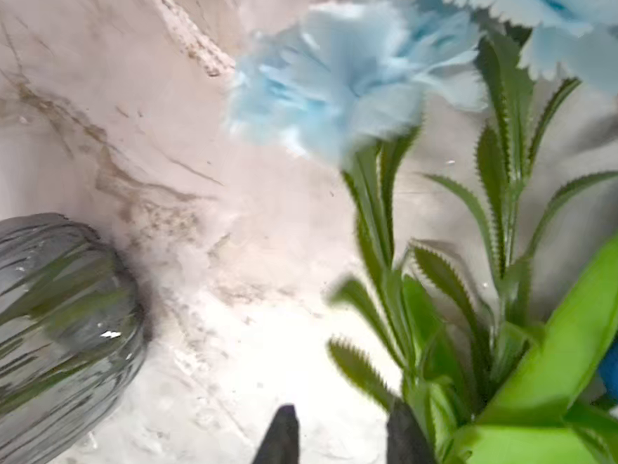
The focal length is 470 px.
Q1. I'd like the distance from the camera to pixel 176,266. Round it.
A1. Around 9 inches.

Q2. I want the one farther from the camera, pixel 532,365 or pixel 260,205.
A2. Pixel 260,205 is farther.

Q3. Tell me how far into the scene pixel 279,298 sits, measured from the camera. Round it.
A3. The camera is 9 inches from pixel 279,298.

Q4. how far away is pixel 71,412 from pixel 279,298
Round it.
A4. About 4 inches.

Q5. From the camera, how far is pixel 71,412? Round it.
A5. 9 inches.

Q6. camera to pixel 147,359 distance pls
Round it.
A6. Close to 11 inches.

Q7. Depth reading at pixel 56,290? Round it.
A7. Its depth is about 9 inches.

